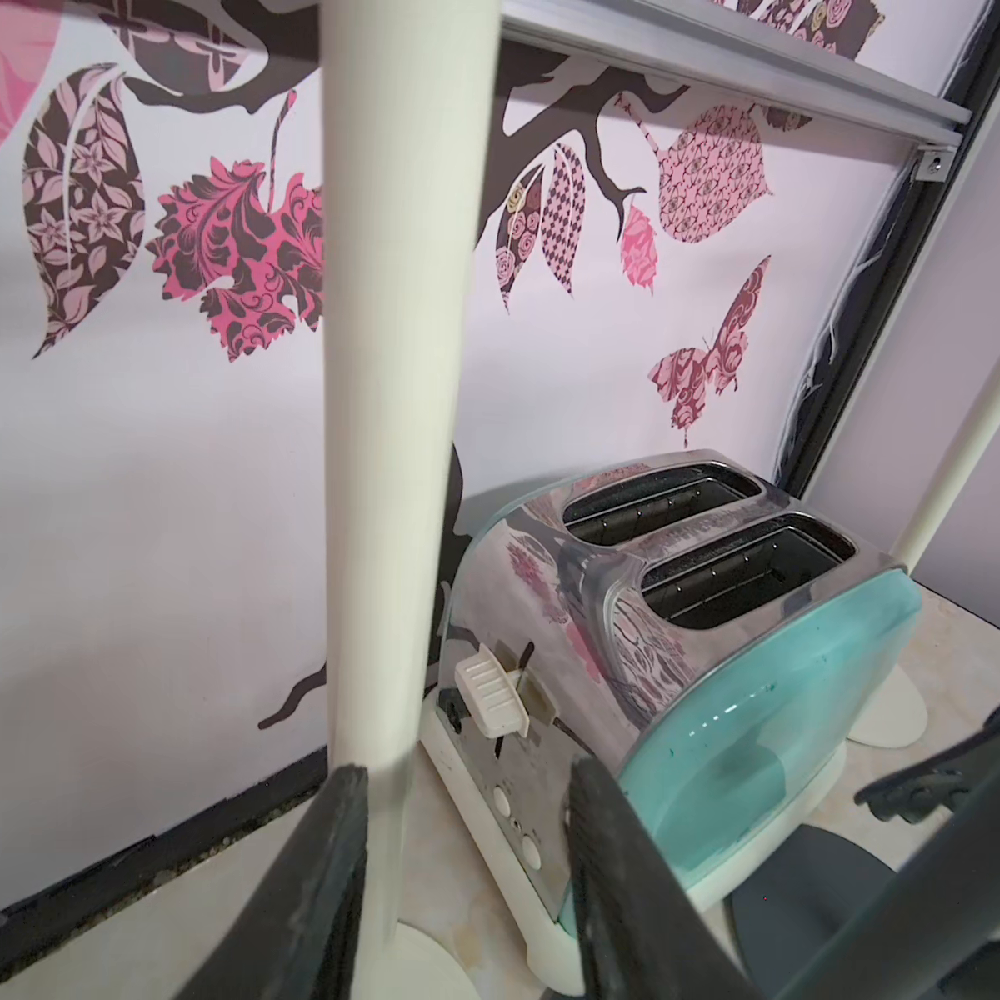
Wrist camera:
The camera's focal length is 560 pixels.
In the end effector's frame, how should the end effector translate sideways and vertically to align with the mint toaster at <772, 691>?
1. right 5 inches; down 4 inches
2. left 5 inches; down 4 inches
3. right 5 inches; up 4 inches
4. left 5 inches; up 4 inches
1
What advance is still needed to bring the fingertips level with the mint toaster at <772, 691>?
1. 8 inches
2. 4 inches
2
